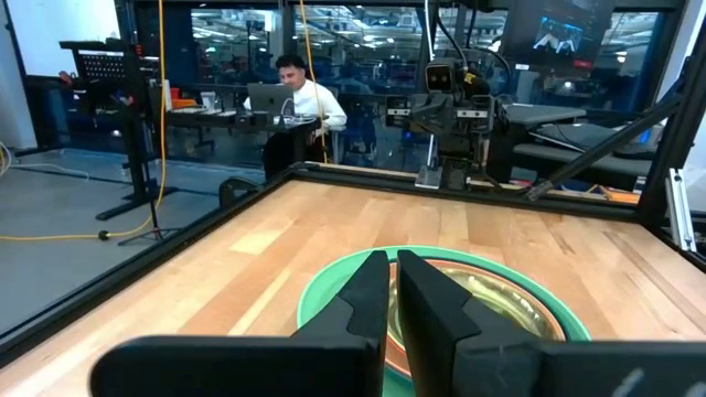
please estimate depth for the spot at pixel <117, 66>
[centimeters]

193.1 cm

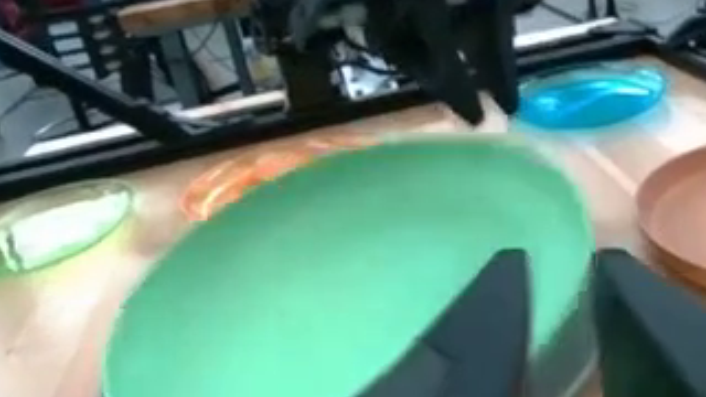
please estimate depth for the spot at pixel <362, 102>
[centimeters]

74.8 cm

